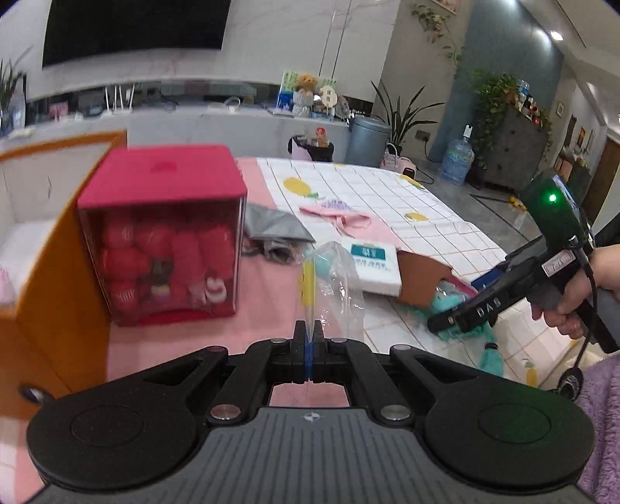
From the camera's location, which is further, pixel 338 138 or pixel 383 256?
pixel 338 138

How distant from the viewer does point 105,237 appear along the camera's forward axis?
0.519ft

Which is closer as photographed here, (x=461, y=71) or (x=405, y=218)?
(x=405, y=218)

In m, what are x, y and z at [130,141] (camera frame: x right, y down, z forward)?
(-1.016, -0.670, 1.302)

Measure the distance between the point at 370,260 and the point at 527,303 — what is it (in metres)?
0.282

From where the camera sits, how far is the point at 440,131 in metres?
2.285

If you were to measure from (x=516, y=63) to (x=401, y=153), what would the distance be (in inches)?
71.77

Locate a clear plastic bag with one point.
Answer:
[333, 283]

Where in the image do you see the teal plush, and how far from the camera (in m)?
(446, 299), 0.262 m

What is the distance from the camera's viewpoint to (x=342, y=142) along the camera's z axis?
176.0 centimetres

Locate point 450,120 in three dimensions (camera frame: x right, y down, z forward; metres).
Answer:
(1.271, -1.291, 2.229)

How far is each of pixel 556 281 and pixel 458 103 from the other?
267.2 centimetres

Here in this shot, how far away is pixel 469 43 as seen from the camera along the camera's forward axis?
67.84 inches

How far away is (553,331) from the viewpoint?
30.4 centimetres

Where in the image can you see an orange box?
(43, 248)

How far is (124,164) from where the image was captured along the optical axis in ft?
0.586

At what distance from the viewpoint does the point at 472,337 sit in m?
0.267

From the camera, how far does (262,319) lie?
245mm

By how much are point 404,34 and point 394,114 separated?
69.1 cm

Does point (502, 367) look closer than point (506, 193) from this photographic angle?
Yes
